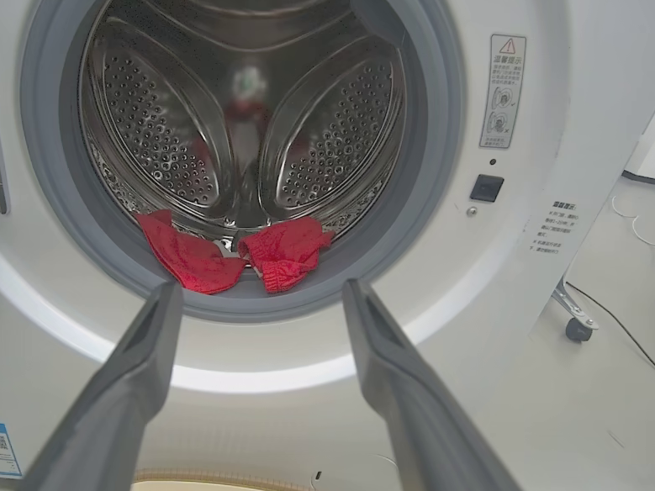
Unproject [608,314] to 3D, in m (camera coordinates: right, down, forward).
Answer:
(0.737, 0.184, 1.219)

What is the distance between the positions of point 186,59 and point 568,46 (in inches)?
17.15

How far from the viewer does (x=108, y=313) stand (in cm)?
34.4

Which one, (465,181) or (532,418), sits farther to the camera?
(532,418)

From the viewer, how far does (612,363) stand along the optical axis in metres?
1.021

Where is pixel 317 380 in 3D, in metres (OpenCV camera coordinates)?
(-0.011, 0.130, 0.401)

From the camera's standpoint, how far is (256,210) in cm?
66.4

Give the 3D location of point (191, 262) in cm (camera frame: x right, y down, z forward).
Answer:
(-13.2, 2.0, 38.7)

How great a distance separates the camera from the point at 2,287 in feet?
0.962

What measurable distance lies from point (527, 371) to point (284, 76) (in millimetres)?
763

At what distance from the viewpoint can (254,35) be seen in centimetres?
50.6

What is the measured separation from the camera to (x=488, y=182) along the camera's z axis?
0.339 metres

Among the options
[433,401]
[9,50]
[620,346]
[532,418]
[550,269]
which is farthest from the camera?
[620,346]

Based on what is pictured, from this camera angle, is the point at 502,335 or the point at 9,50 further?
the point at 502,335

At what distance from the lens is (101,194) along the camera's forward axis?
326 mm

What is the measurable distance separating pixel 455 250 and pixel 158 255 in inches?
10.30

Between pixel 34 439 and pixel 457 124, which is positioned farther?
pixel 34 439

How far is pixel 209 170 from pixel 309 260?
314mm

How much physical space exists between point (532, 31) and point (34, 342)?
0.451 meters

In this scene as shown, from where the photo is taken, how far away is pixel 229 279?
381 millimetres

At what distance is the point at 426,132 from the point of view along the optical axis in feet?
1.016

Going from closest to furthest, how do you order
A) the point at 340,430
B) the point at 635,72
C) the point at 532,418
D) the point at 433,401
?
the point at 433,401 < the point at 635,72 < the point at 340,430 < the point at 532,418

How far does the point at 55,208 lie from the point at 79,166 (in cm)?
3.8
